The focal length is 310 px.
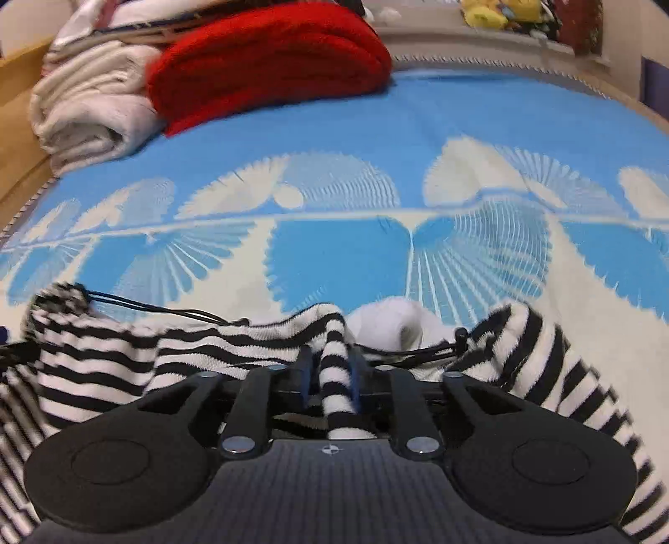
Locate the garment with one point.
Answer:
(230, 342)

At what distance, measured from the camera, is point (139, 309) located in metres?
0.260

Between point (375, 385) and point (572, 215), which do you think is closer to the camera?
point (375, 385)

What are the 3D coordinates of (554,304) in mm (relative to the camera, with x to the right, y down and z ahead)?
(165, 17, 189)

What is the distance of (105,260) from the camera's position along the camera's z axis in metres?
0.337

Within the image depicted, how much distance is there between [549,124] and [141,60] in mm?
980

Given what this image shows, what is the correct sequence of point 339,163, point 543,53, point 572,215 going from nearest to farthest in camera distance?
point 572,215, point 339,163, point 543,53

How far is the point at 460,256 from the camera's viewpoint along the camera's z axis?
23.9cm

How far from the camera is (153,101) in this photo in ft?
1.999

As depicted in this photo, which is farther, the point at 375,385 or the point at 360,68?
the point at 360,68

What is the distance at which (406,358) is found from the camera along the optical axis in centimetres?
14.6

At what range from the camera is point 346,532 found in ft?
0.117

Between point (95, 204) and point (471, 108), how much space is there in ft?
2.531

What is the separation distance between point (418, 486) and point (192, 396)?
2.37 inches

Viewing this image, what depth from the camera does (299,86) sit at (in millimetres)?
600

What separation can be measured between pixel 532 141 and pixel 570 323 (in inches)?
13.36

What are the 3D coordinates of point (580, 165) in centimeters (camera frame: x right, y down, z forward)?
(35.0, -16.4, 31.6)

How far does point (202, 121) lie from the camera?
66.0 centimetres
